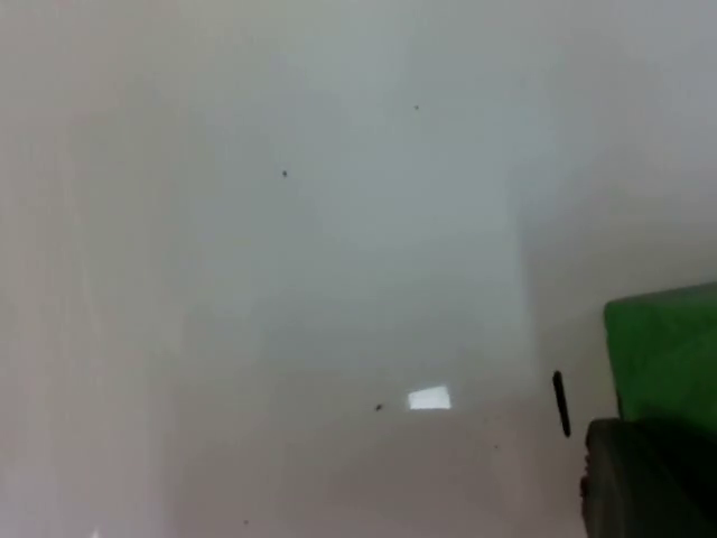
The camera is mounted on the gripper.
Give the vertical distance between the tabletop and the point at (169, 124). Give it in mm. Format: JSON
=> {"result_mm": 0}
